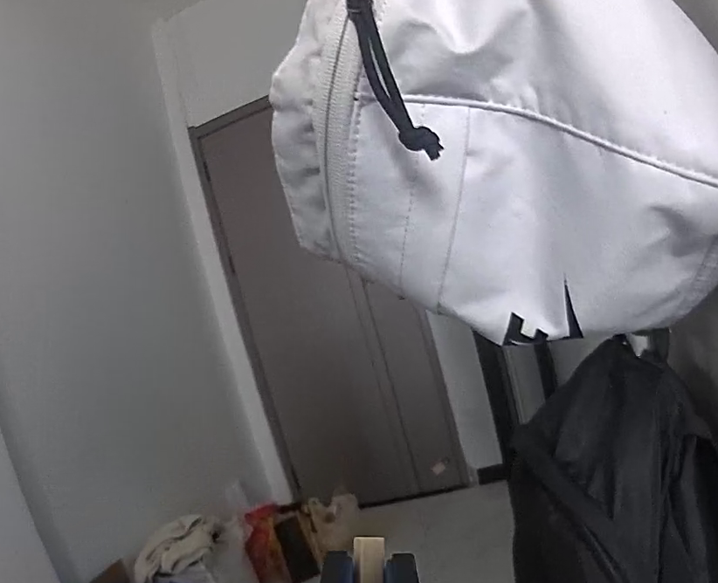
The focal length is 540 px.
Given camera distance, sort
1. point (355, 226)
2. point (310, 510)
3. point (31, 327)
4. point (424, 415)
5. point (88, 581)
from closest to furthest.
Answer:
point (355, 226)
point (88, 581)
point (31, 327)
point (310, 510)
point (424, 415)

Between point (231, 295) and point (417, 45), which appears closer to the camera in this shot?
point (417, 45)

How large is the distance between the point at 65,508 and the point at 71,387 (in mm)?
359

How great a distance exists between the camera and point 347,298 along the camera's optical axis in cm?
237.1

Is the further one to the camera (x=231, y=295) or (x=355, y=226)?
(x=231, y=295)

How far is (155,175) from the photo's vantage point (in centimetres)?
224.5

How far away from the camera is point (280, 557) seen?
1.682 m

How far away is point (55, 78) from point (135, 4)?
102.1 centimetres

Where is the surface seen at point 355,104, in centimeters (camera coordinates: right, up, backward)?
(-0.2, 7.4, -20.3)

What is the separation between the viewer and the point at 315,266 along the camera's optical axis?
94.52 inches

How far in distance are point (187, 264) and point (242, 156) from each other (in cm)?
58.2

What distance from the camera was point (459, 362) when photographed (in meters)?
2.252

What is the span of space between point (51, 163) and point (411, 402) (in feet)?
5.711

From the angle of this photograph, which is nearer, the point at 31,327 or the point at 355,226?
the point at 355,226

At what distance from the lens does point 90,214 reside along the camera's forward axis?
1.728 metres

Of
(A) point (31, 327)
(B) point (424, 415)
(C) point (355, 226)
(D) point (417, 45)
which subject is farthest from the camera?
(B) point (424, 415)

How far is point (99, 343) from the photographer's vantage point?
1591 mm

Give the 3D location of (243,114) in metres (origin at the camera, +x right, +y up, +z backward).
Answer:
(-0.545, 0.876, -2.478)

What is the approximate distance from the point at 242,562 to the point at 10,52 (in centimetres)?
188.4

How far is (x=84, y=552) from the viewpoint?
1.196 meters

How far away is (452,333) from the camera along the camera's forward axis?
2256 millimetres

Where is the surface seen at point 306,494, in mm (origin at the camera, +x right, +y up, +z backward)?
(-256, -954, -2419)

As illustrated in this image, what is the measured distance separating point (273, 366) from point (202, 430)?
532mm
